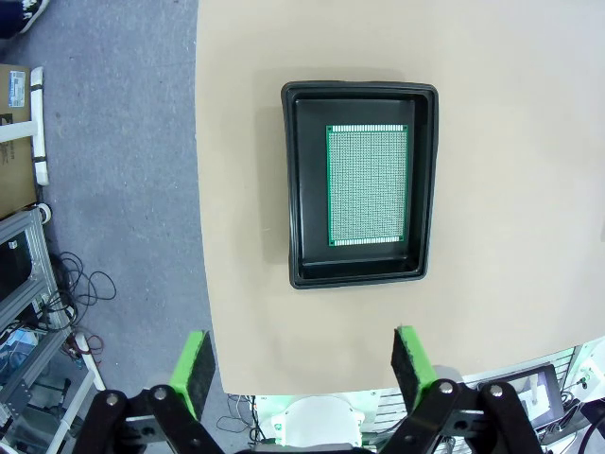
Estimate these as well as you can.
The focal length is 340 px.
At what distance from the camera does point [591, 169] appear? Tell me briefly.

The camera is 334 millimetres from point [591, 169].

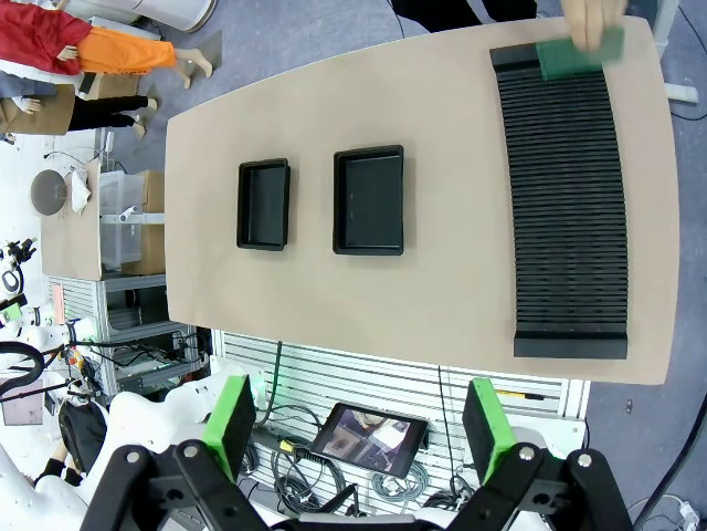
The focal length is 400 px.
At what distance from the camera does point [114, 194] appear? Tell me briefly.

The camera is 1847 millimetres from point [114, 194].

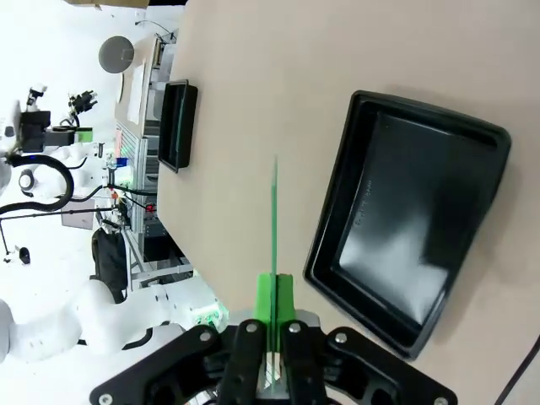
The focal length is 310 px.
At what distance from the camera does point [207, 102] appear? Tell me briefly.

The camera is 528 millimetres from point [207, 102].

